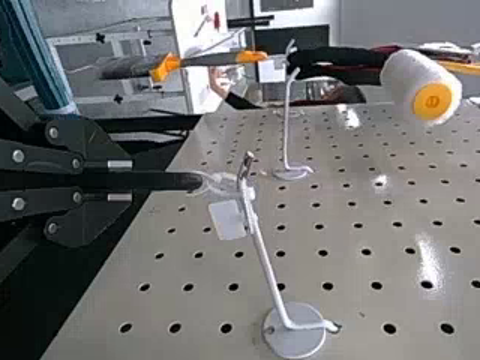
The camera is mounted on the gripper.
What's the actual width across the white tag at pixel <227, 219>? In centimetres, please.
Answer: 1.4 centimetres
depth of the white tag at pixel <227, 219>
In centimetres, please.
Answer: 14.8 centimetres
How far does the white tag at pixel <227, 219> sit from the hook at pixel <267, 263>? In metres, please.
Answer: 0.029 metres
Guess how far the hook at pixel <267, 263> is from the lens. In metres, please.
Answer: 0.155 metres
